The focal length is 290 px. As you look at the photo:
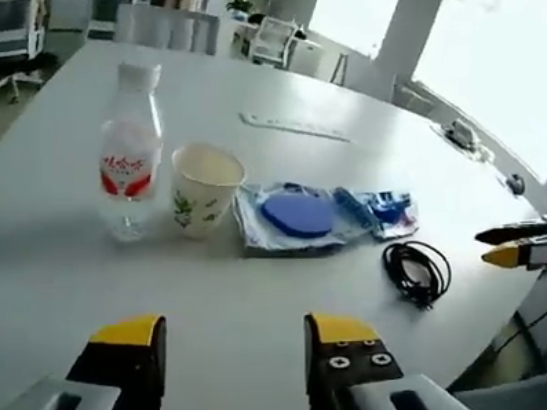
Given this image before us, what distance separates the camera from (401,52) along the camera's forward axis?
2.714m

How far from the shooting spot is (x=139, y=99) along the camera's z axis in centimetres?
18.9

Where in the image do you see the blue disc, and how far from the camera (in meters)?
(294, 215), 0.375 meters

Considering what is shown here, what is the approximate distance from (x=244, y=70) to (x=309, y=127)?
41.9 cm

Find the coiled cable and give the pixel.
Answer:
(416,271)

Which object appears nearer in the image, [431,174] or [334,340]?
[334,340]

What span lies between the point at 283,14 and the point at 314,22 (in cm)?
105.0

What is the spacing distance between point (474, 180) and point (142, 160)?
1.217 metres

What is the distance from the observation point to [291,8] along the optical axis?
4384 millimetres

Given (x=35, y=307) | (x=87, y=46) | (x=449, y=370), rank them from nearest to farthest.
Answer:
1. (x=35, y=307)
2. (x=449, y=370)
3. (x=87, y=46)

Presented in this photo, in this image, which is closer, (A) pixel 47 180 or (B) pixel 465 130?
(A) pixel 47 180

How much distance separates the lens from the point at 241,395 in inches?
7.64

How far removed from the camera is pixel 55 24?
2950mm

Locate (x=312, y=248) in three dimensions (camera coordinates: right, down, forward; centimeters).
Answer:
(4.7, 5.2, 34.5)

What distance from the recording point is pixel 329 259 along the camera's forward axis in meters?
0.353

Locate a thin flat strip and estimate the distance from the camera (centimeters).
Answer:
(295, 125), 65.9 centimeters

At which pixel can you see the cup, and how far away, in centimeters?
(204, 189), 25.5 centimeters

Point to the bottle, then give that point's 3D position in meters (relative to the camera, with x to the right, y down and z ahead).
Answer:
[128,152], at (-0.109, -0.040, 0.199)

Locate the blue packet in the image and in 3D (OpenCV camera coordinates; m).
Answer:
(382, 211), at (0.173, 0.011, 0.441)

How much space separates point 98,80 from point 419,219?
0.749m

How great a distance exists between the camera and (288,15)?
4.450 metres

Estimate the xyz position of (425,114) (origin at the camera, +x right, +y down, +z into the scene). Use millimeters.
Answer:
(1501, -842, 2467)

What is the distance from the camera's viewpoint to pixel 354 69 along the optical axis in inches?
61.52
